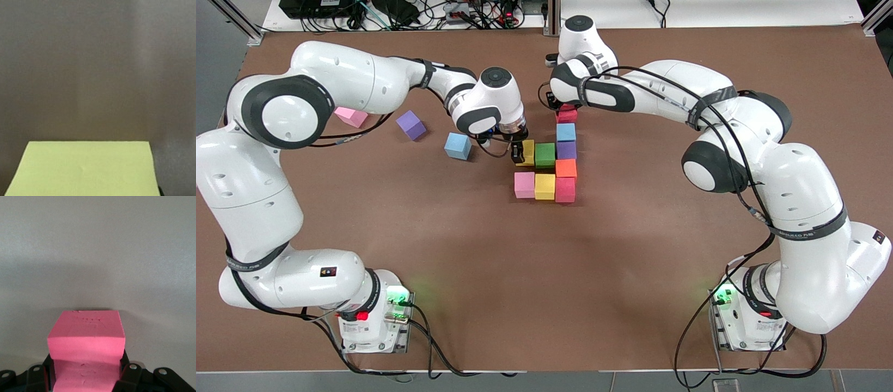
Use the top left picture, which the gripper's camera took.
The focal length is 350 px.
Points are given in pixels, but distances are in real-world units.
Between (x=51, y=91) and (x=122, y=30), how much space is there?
45 millimetres

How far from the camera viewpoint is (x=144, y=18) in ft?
0.52

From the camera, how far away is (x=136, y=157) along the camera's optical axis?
0.16 m

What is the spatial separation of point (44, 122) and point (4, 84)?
0.03 metres

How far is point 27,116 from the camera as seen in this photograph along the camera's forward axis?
175 mm

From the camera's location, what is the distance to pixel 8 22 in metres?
0.16

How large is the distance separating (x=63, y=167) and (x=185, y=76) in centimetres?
7.0

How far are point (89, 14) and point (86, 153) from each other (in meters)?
0.06

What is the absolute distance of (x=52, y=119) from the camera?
17.5cm

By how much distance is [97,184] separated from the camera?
13.6 cm

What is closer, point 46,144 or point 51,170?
point 51,170

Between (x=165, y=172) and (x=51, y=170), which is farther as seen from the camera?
(x=165, y=172)

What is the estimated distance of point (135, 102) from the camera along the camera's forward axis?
16.9 centimetres

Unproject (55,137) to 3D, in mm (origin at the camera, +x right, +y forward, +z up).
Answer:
(-21, 177, -20)

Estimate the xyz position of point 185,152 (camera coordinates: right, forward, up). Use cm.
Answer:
(4.4, 17.4, -2.7)

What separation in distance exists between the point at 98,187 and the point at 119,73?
0.06m

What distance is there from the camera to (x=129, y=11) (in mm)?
157

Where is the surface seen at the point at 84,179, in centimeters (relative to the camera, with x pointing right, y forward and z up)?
(-0.5, 14.0, -3.2)

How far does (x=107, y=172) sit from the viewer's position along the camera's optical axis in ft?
0.47

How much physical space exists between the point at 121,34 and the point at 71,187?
2.80 inches
